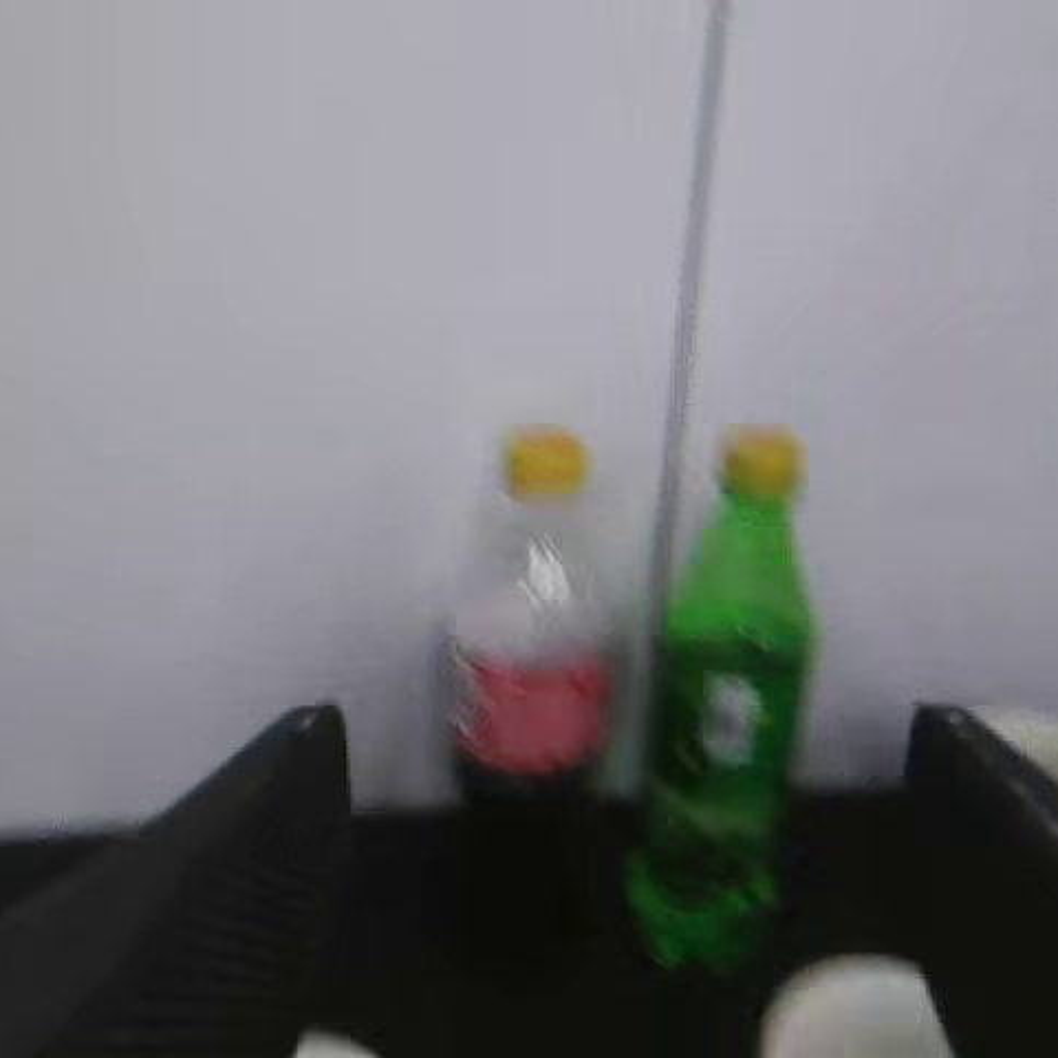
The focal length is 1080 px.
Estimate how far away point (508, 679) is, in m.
0.466
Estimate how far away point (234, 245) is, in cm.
46.2
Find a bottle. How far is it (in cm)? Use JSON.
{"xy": [737, 638], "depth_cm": 44.7}
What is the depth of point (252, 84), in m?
0.438
